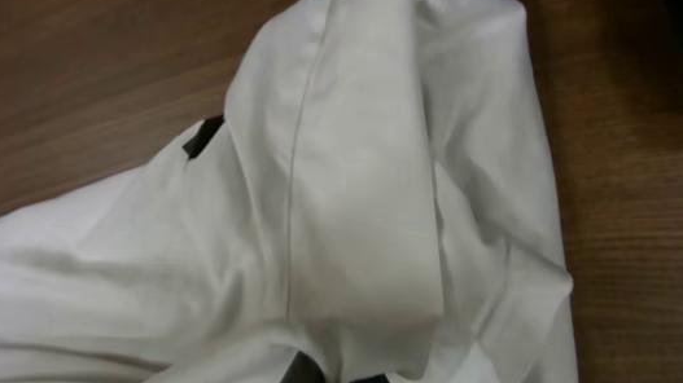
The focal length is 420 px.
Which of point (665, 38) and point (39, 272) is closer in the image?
point (665, 38)

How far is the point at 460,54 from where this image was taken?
169 millimetres

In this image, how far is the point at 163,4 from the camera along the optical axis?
0.235 metres

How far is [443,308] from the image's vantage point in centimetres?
16.0

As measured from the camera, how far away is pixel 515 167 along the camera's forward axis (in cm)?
16.0

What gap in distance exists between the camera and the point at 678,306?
0.508ft

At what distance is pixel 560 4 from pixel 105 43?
0.240 metres

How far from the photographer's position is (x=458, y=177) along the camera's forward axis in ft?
0.546

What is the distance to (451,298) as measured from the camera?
6.36 inches

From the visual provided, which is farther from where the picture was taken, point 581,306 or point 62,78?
point 62,78

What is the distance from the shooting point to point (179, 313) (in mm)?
223

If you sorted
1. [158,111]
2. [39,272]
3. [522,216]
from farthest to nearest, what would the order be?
1. [39,272]
2. [158,111]
3. [522,216]

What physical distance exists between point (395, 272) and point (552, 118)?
0.294 feet

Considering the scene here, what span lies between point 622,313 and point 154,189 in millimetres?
226

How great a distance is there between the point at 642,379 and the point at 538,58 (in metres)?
0.133

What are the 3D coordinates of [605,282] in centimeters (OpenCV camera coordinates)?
(10.4, 3.6, 16.3)

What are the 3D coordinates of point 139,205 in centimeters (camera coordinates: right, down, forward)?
(-11.2, 0.8, 23.2)

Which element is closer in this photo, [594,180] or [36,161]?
[594,180]

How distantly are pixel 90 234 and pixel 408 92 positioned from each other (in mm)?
200

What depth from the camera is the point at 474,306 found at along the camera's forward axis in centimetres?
15.9

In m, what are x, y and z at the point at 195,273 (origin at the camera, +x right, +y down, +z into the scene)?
(-0.077, 0.043, 0.219)

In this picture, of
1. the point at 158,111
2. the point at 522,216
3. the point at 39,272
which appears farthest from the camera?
the point at 39,272

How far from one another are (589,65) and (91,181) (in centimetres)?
26.3
